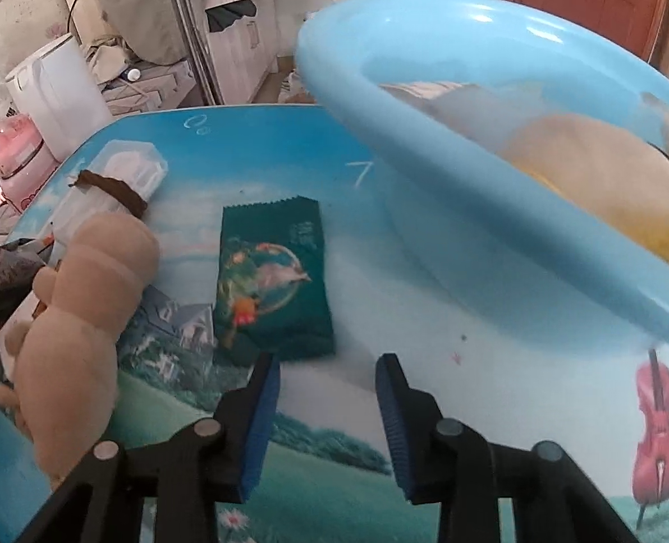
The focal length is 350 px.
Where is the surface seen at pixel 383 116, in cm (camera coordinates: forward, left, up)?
(6.1, -0.9, 2.9)

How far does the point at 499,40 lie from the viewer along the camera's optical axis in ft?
0.569

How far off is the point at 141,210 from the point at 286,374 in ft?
0.415

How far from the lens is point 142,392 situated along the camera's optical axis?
0.125 m

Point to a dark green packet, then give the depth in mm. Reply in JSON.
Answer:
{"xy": [274, 281], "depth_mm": 151}

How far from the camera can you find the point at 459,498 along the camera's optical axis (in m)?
0.053

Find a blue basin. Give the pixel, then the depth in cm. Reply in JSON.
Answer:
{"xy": [529, 208], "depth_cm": 4.6}

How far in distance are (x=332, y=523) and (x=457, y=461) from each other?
0.206 ft

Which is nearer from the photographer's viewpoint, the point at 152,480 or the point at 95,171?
the point at 152,480

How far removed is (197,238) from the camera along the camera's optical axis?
0.564ft

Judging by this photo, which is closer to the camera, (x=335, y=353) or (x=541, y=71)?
(x=335, y=353)

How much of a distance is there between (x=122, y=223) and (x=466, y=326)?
0.155 m

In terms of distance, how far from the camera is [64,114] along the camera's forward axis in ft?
1.067

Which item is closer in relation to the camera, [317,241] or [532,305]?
[532,305]

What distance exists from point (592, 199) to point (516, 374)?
0.086 m

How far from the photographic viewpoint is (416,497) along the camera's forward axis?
0.204 ft

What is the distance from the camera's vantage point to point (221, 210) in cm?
18.3

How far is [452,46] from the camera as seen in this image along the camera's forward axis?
0.177 meters

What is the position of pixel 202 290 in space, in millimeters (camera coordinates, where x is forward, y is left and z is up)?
(153, 62, -9)

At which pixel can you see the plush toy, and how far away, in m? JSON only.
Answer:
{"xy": [86, 321], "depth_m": 0.107}
